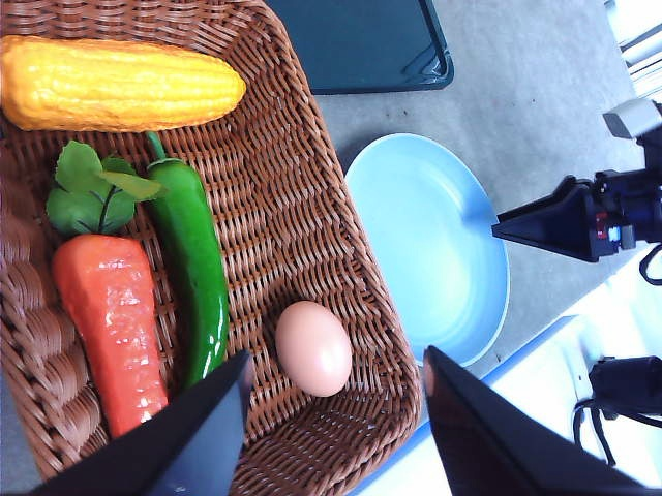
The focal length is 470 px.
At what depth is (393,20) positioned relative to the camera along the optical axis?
18.68 inches

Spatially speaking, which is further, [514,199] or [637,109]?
[514,199]

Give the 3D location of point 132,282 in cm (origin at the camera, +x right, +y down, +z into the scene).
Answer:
(-10.2, 1.7, 22.8)

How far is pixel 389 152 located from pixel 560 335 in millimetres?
290

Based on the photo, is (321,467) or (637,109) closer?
(321,467)

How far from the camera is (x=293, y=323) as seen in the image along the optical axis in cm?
28.5

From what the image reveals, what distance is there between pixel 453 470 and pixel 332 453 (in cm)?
18.1

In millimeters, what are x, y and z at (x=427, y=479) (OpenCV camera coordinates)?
(64, 180, 364)

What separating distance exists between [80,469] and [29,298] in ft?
0.511

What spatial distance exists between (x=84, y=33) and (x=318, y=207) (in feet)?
0.528

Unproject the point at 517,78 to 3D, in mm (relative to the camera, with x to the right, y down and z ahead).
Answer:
(223, -218, 608)

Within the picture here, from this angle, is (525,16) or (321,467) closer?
(321,467)

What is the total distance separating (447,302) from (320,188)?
0.189m

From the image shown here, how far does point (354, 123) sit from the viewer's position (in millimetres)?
414

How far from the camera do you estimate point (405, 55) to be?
472 millimetres

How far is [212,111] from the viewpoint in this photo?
0.283 m

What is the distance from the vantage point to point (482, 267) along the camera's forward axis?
0.468 m

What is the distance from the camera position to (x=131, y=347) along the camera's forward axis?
0.224 metres

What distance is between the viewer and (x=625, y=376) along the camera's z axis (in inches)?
20.14

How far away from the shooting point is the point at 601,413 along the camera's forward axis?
0.526m

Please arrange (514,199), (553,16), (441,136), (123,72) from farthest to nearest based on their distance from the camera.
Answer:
(553,16) > (514,199) > (441,136) > (123,72)

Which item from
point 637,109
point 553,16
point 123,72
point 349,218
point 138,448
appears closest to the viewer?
point 138,448

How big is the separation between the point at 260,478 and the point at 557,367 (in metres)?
0.372
